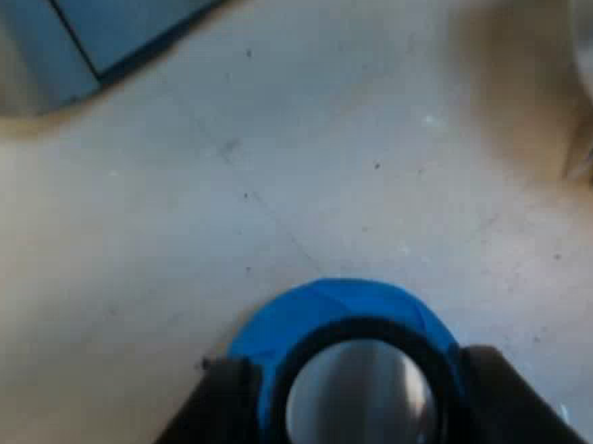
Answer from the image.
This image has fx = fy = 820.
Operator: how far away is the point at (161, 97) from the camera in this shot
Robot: 18.9 cm
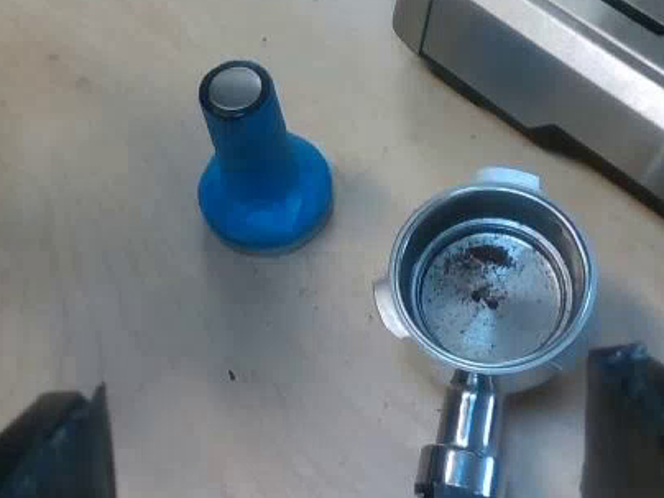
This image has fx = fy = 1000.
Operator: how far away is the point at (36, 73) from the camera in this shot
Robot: 43.2 cm
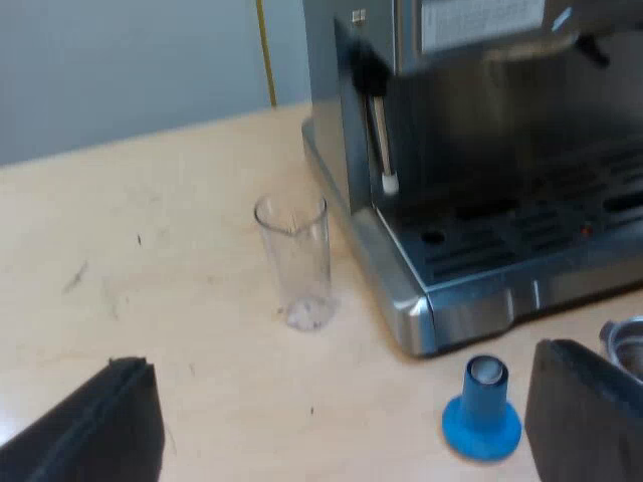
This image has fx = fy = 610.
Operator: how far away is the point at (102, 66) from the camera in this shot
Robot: 110.1 cm
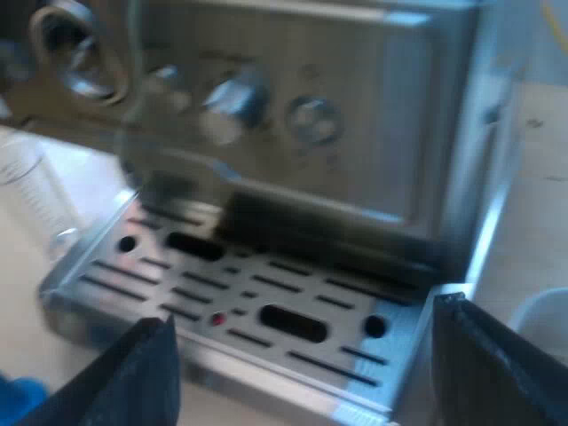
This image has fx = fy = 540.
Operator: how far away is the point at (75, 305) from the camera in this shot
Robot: 42.9 cm
